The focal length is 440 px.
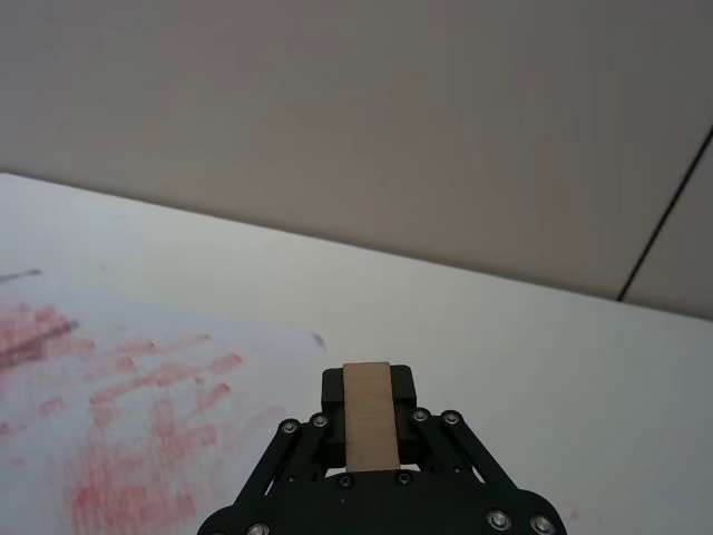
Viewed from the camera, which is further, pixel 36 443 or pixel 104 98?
pixel 104 98

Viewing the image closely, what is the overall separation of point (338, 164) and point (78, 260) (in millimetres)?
252

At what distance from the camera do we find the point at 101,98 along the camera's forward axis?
426mm

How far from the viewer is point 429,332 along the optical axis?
35.6 cm

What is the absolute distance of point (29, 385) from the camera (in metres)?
0.292

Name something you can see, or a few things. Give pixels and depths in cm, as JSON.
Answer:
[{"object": "stamp", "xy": [370, 416], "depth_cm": 14.9}]

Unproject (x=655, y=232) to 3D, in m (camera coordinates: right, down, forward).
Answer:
(0.247, -0.029, 0.358)

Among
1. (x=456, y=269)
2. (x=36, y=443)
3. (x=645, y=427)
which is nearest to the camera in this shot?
(x=36, y=443)

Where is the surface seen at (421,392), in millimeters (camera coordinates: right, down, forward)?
(47, 89, 312)

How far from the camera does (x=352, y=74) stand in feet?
1.147

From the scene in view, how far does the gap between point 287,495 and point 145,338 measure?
0.266 metres

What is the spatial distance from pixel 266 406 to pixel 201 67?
0.955ft

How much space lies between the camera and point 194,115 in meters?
0.410

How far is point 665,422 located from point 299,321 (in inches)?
10.84

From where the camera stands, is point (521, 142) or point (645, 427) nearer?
point (645, 427)

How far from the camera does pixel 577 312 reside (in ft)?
1.261

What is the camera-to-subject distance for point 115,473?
0.822 feet

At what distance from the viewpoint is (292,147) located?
402 millimetres
